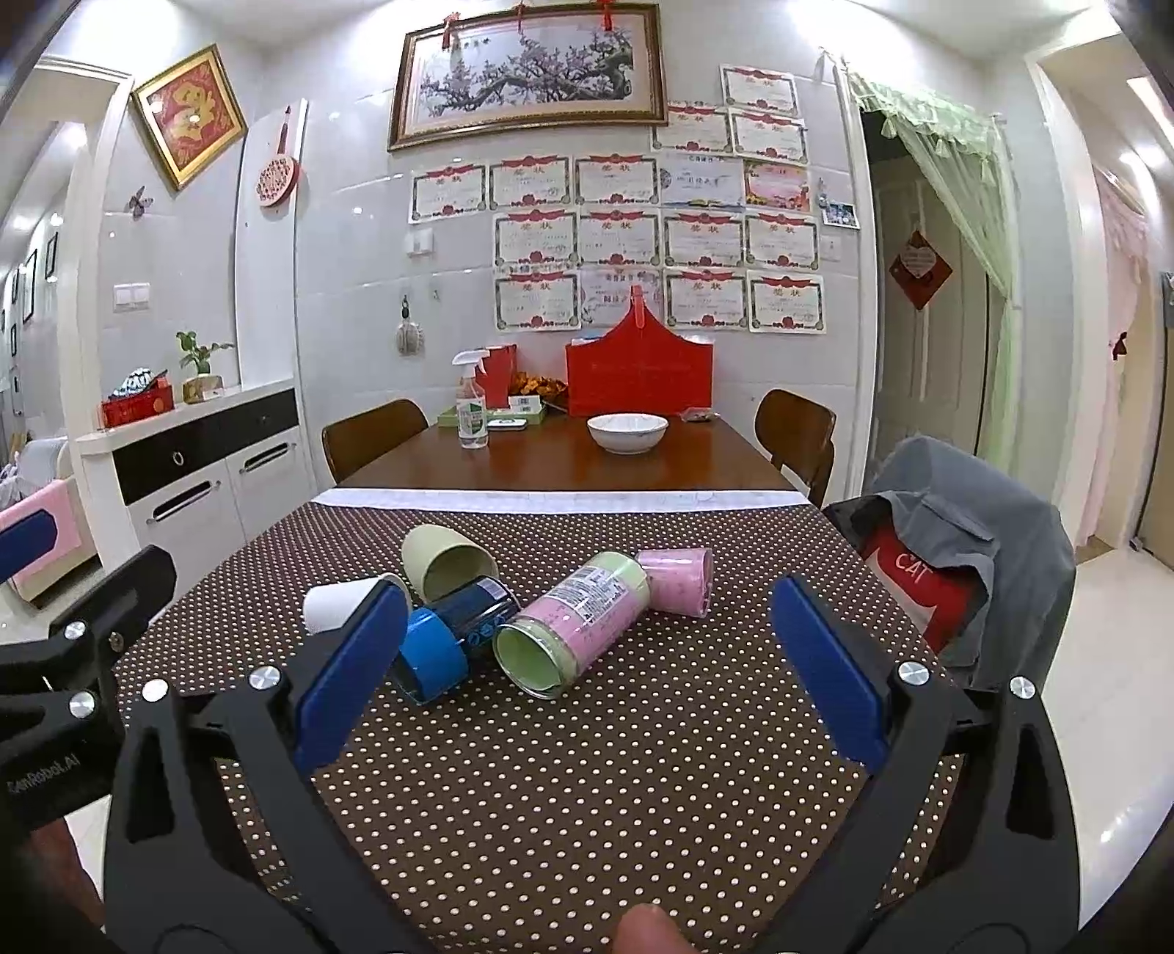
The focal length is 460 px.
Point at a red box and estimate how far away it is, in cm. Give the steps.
Location: (639, 379)
Endpoints: (565, 351), (713, 352)
Apparent span = sqrt((713 - 565)^2 + (352 - 351)^2) = 148 px
True span: about 44.0 cm
Distance from the camera = focal length * true span / apparent span = 460 * 44.0 / 148 = 136.8 cm
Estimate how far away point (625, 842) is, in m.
0.213
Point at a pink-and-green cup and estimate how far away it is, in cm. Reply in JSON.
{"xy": [577, 624], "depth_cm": 33.9}
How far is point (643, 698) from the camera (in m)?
0.336
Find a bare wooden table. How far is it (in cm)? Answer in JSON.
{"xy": [558, 463], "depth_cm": 92.9}
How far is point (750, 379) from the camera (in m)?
1.490
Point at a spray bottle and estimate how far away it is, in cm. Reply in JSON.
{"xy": [472, 404], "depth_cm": 106.6}
